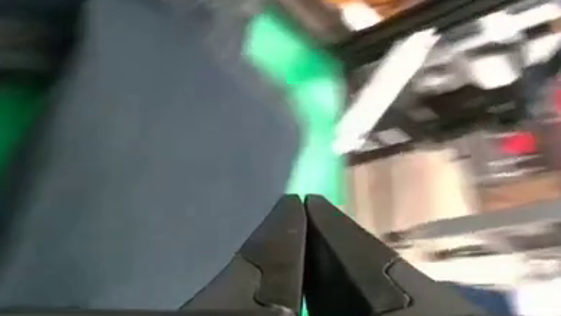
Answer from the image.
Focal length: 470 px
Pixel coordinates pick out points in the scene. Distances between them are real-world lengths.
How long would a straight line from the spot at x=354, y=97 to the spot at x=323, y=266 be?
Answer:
46.9 centimetres
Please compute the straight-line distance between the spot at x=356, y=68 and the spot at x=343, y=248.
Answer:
48.2 centimetres
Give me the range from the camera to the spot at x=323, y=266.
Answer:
8.2 centimetres
